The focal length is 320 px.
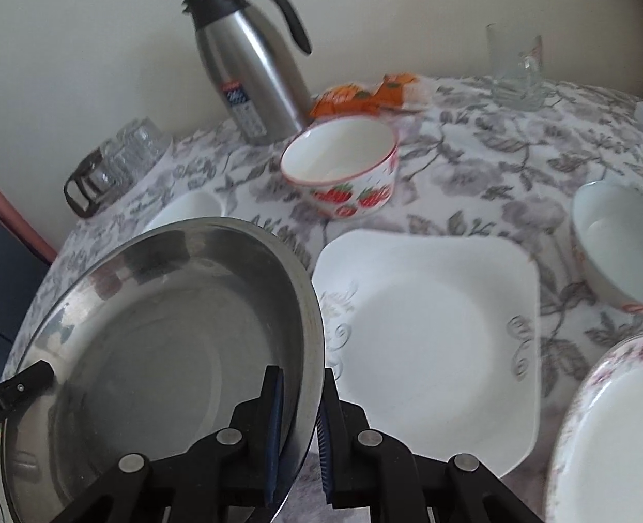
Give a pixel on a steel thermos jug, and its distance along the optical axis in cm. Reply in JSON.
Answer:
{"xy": [253, 68], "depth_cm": 37.4}

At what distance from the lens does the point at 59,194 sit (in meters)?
0.868

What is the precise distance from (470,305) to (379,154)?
175mm

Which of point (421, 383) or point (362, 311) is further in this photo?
point (362, 311)

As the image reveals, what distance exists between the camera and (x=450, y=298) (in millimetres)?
221

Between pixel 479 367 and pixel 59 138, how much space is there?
1.113 metres

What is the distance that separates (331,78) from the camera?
1.749ft

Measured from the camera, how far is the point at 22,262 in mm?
990

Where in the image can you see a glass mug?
[516,68]

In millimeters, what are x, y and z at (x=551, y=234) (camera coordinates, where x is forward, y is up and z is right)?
(229, 29, 205)

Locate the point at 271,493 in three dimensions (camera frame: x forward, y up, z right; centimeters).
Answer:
(6.1, -5.6, -1.1)

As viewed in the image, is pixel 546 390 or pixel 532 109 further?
pixel 532 109

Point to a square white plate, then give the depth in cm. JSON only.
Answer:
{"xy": [433, 342], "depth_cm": 20.6}

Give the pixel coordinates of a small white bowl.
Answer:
[625,249]

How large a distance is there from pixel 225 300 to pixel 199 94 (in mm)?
594

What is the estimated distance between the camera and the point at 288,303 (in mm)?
141

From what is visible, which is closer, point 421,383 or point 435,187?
point 421,383

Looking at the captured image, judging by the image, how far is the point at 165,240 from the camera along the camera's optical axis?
0.651ft

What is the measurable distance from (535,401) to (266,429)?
0.513 ft

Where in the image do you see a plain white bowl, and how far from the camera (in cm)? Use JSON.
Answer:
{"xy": [190, 205], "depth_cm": 32.9}

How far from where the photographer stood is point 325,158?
1.136 ft

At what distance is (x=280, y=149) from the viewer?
0.442m

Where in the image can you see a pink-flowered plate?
[625,456]
